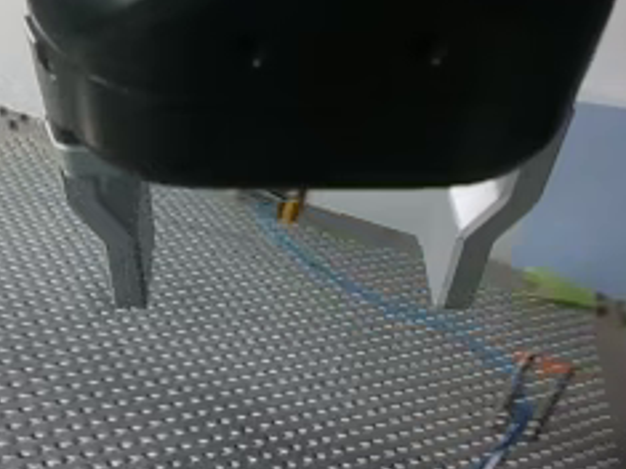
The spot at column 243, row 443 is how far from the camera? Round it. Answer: 62cm
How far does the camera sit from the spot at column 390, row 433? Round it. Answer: 68cm
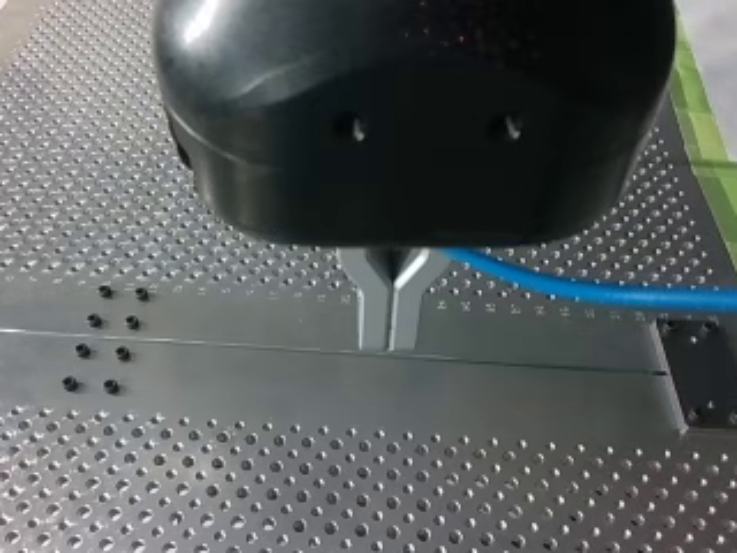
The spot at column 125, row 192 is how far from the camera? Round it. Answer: 65cm
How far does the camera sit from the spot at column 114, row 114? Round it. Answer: 73cm
